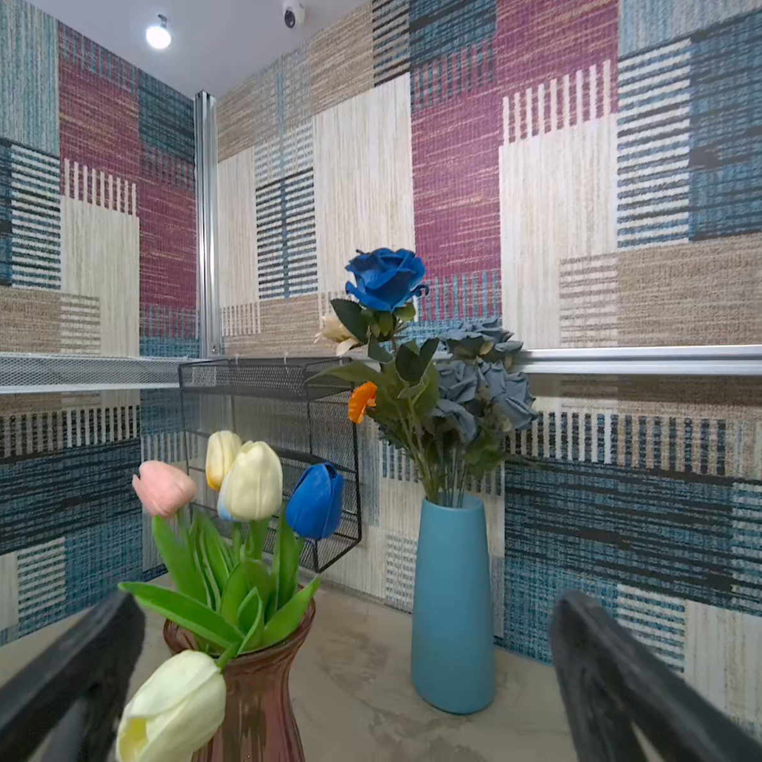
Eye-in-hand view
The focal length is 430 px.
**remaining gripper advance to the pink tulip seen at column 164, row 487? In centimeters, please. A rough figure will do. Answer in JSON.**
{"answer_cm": 18}

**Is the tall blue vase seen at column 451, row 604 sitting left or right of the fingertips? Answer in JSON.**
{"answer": "right"}

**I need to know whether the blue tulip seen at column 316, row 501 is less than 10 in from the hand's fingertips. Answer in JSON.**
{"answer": true}

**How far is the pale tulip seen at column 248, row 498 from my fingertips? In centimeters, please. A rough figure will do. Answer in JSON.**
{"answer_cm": 17}

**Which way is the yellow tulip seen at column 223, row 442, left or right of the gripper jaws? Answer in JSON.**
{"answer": "left"}

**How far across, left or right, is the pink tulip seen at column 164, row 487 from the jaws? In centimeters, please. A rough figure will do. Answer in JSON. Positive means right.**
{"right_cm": -12}

